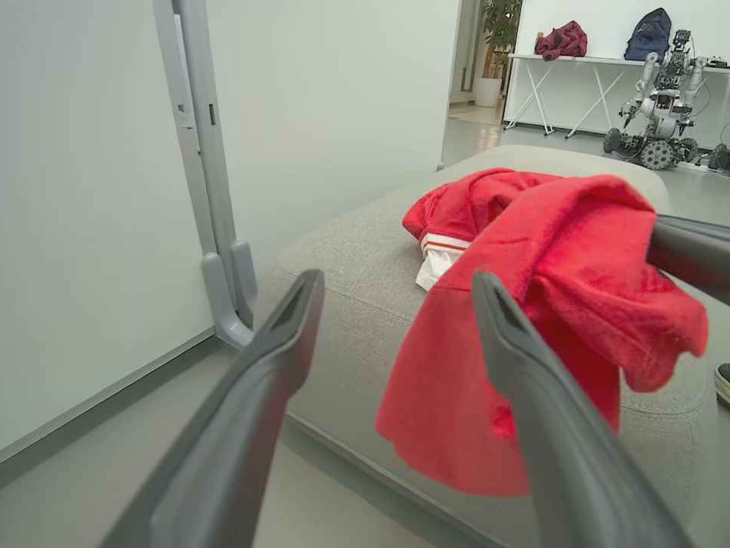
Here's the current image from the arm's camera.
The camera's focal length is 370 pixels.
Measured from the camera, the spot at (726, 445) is 62cm away.
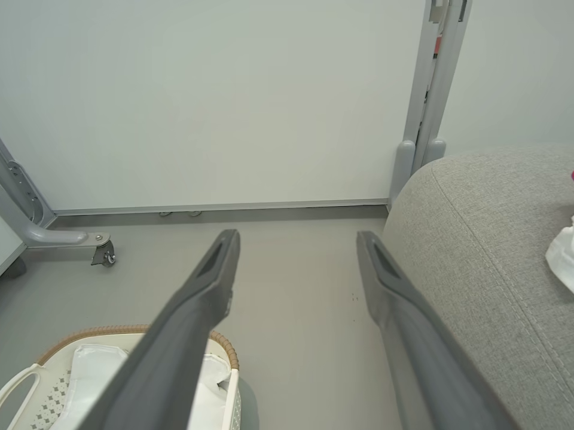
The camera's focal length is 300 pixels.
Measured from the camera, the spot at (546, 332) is 20cm away.
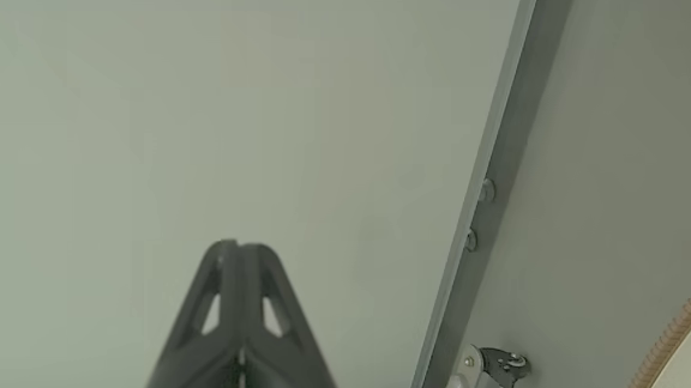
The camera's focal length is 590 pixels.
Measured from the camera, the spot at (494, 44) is 75cm away.
